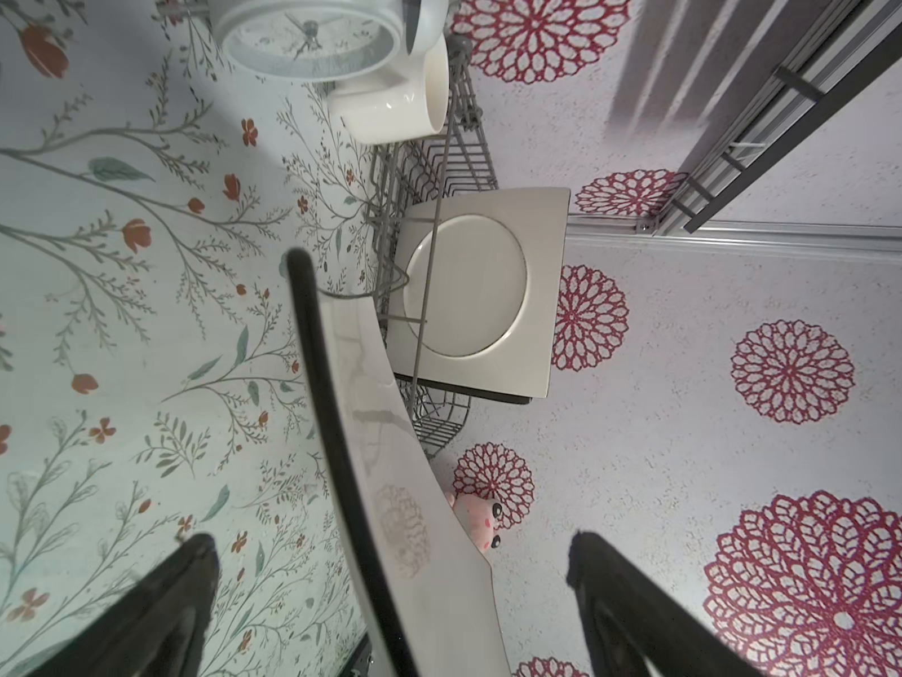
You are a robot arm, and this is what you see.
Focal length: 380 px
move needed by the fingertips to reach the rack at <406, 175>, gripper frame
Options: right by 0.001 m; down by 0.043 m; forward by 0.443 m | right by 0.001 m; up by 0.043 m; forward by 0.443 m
right by 0.001 m; up by 0.043 m; forward by 0.443 m

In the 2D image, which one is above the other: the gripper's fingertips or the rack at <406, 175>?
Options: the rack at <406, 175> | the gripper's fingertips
the rack at <406, 175>

